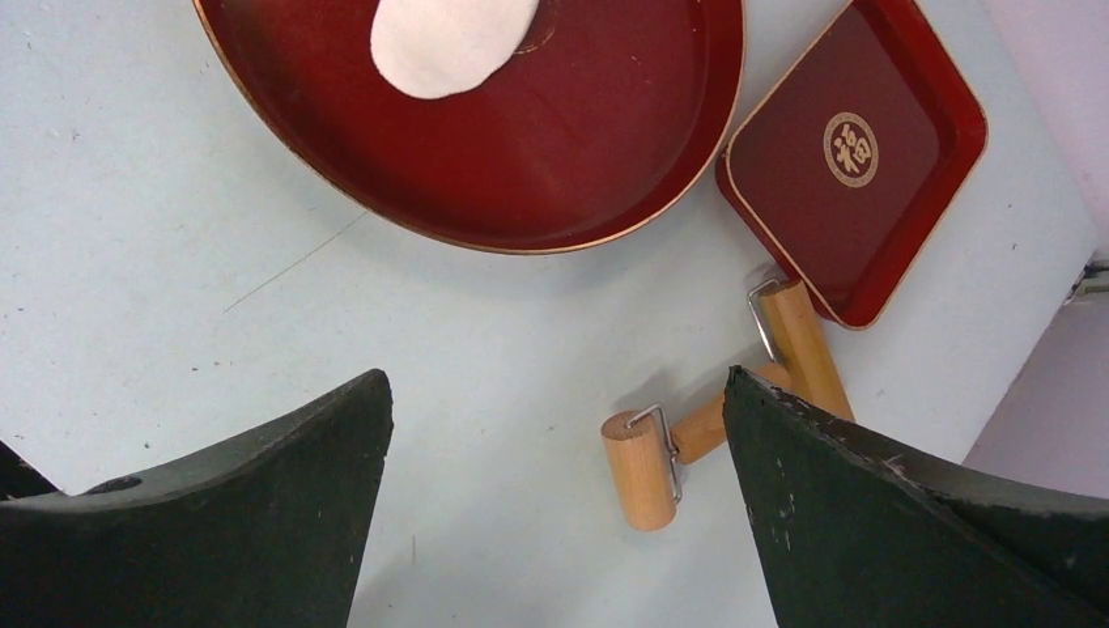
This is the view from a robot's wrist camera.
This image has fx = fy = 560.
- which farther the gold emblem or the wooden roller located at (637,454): gold emblem
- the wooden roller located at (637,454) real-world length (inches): 2.6
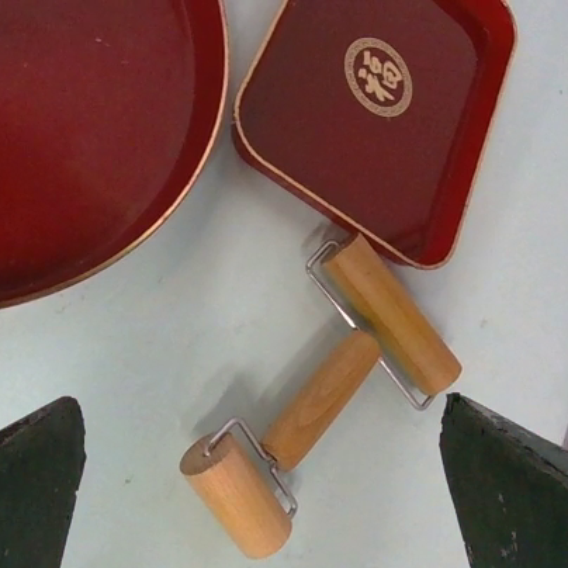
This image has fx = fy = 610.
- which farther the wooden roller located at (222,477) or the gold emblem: gold emblem
